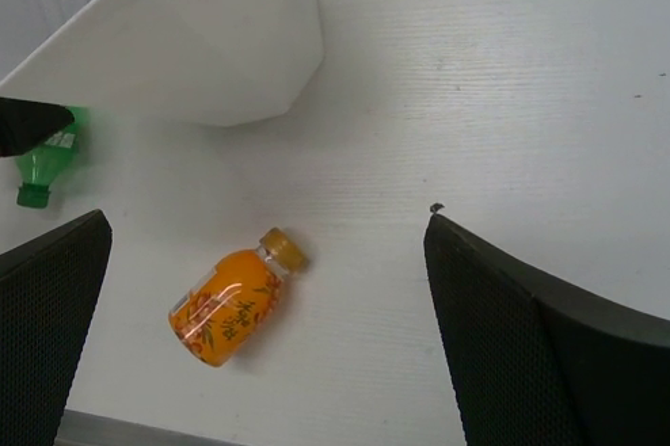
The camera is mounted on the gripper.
If the green bottle located at 41,166 stays put, which way does the orange bottle located at 235,298 go to reach it, right or left?
Left.
Is the orange bottle located at 235,298 too wide to grasp if the fingers open to 2 centimeters?
Yes.
To get the orange bottle located at 235,298 to the green bottle located at 41,166, which way does it have to go in the frame: down or up?
Up.
